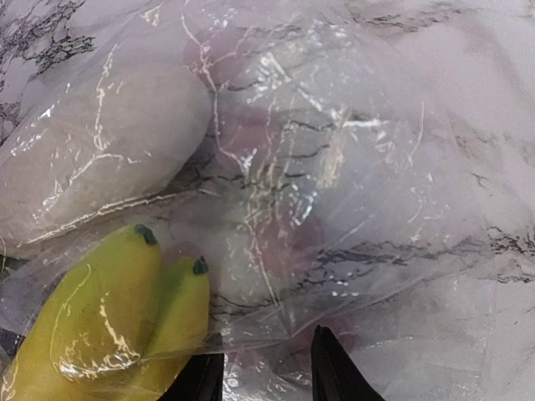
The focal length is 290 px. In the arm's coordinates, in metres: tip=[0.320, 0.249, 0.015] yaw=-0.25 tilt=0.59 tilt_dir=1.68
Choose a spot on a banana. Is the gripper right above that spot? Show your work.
Banana: at (92, 330)
Spot straight below the gripper: (271, 335)
Offset right in the picture ≈ -0.044 m
Offset up in the picture ≈ 0.010 m
Picture right, in the arm's axes = (cos(yaw), sin(yaw)) = (cos(-0.25), sin(-0.25)) = (0.969, -0.247)
Picture up, in the arm's axes = (-sin(yaw), cos(yaw)) = (0.247, 0.969)
Move = offset right · picture right + offset up · picture up = -0.044 · (0.969, -0.247) + 0.010 · (0.247, 0.969) = (-0.040, 0.021) m
New position = tip + move = (0.320, 0.249) + (-0.040, 0.021) = (0.280, 0.270) m
Length of the move = √((-0.040)² + 0.021²) = 0.045 m
Lined up (within 0.02 m)? 0.045 ≥ 0.02, so no
